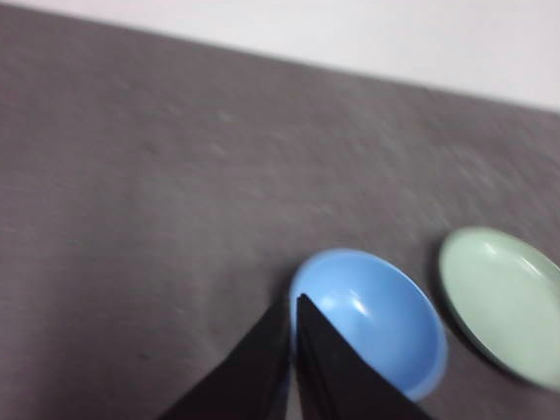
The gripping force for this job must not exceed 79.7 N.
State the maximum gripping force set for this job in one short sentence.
The maximum gripping force is 79.7 N.
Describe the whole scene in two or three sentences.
A blue bowl and a pale green plate or shallow dish sit side by side on a dark greyish-brown surface. The dark fingers of a gripper reach in from the bottom edge, over the bowl's near side. The image is a bit blurry, and a pale area is visible beyond the surface at the top.
Which is the more distant of the blue bowl at (x=375, y=324) and the surface at (x=440, y=300)?
the surface at (x=440, y=300)
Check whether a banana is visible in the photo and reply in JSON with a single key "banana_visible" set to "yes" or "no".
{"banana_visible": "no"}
The green plate at (x=518, y=304) farther than the surface at (x=204, y=347) by? Round it.
14 centimetres
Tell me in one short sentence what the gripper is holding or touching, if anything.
The dark fingers are at the rim of the blue bowl, but it isn't clear whether they are gripping it.
